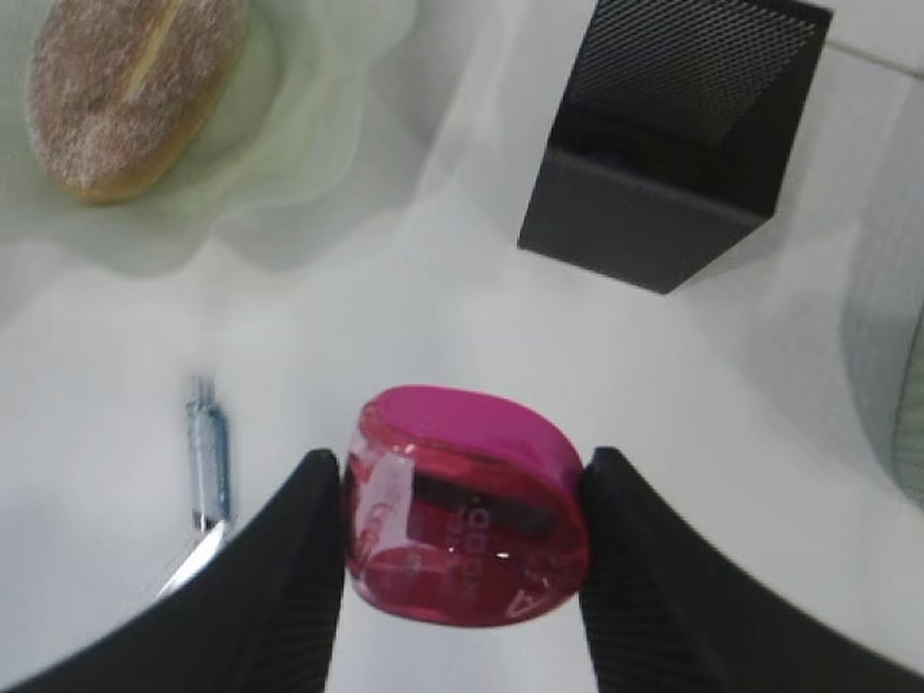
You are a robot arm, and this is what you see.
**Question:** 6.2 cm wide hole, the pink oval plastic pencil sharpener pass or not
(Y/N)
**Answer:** Y.

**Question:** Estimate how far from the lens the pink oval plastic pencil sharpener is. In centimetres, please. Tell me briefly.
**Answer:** 10.5 cm.

